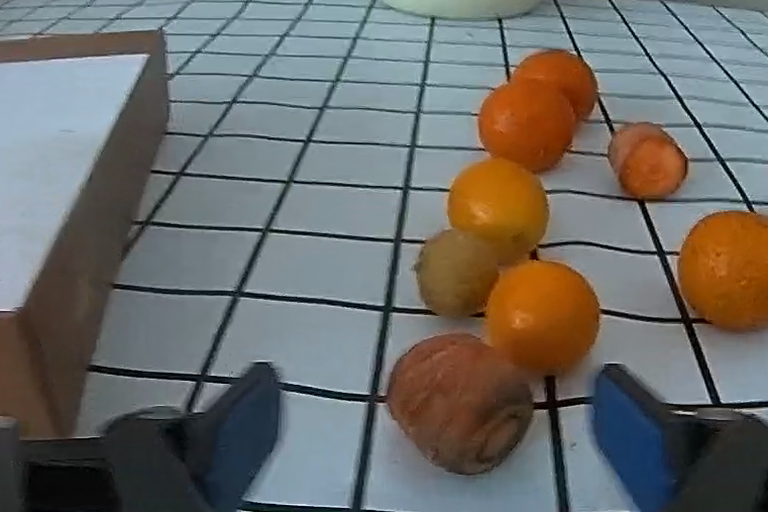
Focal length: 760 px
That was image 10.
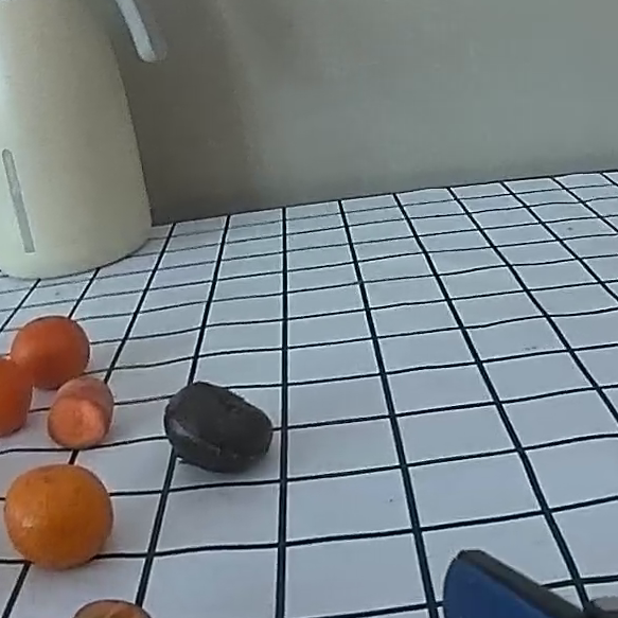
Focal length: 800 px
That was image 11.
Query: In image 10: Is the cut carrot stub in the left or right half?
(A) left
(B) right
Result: B
